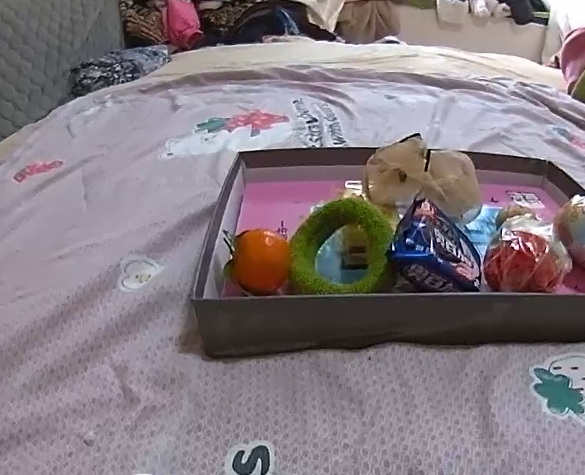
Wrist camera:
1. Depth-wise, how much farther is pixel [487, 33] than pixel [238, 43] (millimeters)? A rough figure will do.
780
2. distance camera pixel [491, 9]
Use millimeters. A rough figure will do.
2443
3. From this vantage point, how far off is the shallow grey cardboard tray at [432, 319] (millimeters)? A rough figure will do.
232
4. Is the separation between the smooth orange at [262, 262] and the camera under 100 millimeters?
nope
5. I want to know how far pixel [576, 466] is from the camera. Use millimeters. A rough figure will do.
152
